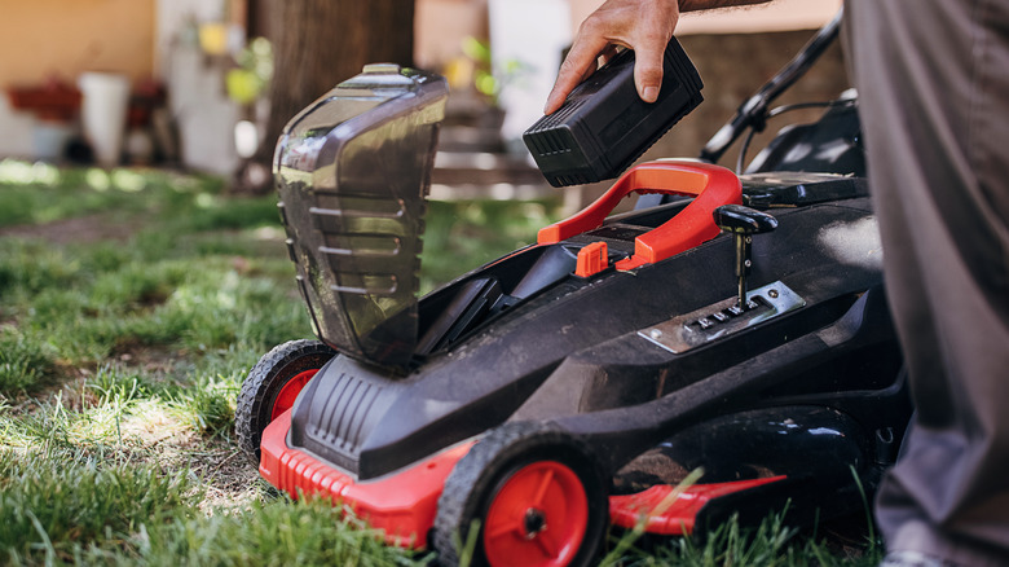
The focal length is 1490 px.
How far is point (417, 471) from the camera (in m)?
1.24
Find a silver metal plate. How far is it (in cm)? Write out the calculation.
Pixel: (722, 319)
Endpoints: (642, 337), (800, 297)
Size in pixels = √((800 - 642)² + (337 - 297)²) = 163 px
True size ≈ 14.8 cm
Distance from the camera = focal length × true size / size in pixels = 1490 × 14.8 / 163 = 135.3 cm
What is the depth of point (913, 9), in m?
1.11
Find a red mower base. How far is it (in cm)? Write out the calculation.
Pixel: (507, 508)
Endpoints: (263, 477), (783, 477)
Size in pixels = 783 - 263 = 520 px
True size ≈ 42.6 cm
Distance from the camera = focal length × true size / size in pixels = 1490 × 42.6 / 520 = 122.1 cm
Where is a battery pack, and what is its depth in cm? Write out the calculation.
Pixel: (612, 119)
Endpoints: (538, 166), (695, 69)
Size in pixels = √((695 - 538)² + (166 - 69)²) = 185 px
True size ≈ 17.3 cm
Distance from the camera = focal length × true size / size in pixels = 1490 × 17.3 / 185 = 139.3 cm
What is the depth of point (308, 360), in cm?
146.6
